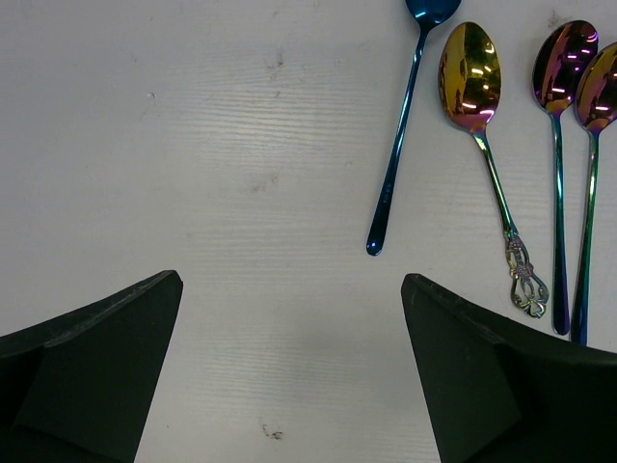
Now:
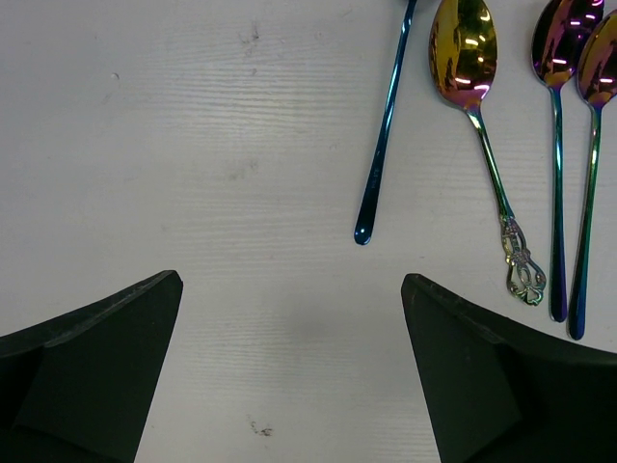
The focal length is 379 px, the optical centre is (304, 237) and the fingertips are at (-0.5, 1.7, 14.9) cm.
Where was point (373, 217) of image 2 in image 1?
[384, 230]
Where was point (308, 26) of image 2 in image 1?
[328, 54]
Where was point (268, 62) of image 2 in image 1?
[291, 85]
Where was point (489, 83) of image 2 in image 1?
[493, 108]
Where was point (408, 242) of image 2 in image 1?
[417, 254]
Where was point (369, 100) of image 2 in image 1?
[383, 122]
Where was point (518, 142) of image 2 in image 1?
[521, 163]
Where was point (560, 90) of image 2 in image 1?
[560, 116]
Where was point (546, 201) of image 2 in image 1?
[548, 218]
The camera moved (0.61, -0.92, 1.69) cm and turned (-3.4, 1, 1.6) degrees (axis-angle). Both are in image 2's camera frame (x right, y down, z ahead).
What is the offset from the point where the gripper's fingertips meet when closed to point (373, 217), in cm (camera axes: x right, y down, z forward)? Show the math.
Same point in image 1: (384, 230)
Lens distortion: small
Without the rotation = (384, 230) rotated by (3.4, -1, -1.6) degrees = (377, 205)
Shift in y = 205 − 217 = -12 px
Pixels from centre = 205 − 237 = -32 px
Depth = (focal length × move down − pixels from centre × move ahead) / shift = (379 × (-0.92) − (-32) × 1.69) / (-12) = (-348.68 − (-54.08)) / (-12) = -294.6 / (-12) = 24.6 cm
Right of the camera = (x − centre x) × depth / focal length = (373 − 304) × 24.6 / 379 = 4.5 cm
Down from the camera = (y − centre y) × depth / focal length = (217 − 237) × 24.6 / 379 = -1.3 cm
From the fingertips = (right, down, depth) − fingertips = (4.5, -1.3, 24.6) − (-0.5, 1.7, 14.9) = (5.0, -3.0, 9.7) cm
Between the fingers? no
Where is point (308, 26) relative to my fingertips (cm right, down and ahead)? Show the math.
Same point in image 1: (328, 54)
Lens distortion: small
Without the rotation = (328, 54) rotated by (3.4, -1, -1.6) degrees = (316, 25)
Shift in x = 316 − 308 = 8 px, too small to triangulate
Depth ≈ 23.9 cm
Right of the camera ≈ 0.2 cm
Down from the camera ≈ -13.5 cm
From the fingertips = (right, down, depth) − fingertips = (0.2, -13.5, 23.9) − (-0.5, 1.7, 14.9) = (0.7, -15.2, 9.0) cm
Between the fingers? no
